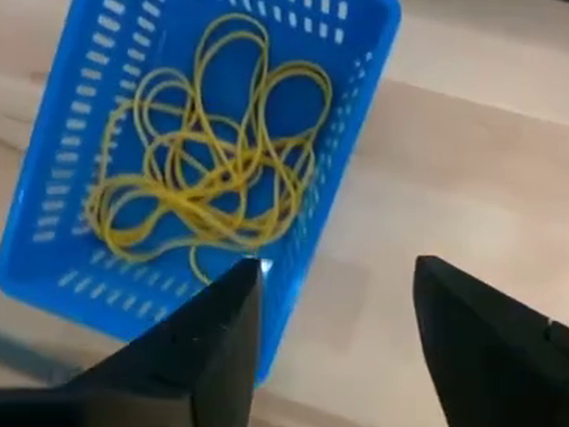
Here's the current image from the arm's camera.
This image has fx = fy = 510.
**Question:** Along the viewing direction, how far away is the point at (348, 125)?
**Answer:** 0.180 meters

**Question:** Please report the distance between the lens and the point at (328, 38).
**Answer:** 0.223 meters

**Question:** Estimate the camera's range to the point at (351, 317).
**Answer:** 0.248 meters

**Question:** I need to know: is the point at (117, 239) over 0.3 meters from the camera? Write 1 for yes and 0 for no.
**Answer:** 0

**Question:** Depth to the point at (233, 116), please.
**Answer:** 0.240 meters

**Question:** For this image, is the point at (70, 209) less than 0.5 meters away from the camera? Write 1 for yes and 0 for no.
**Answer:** 1

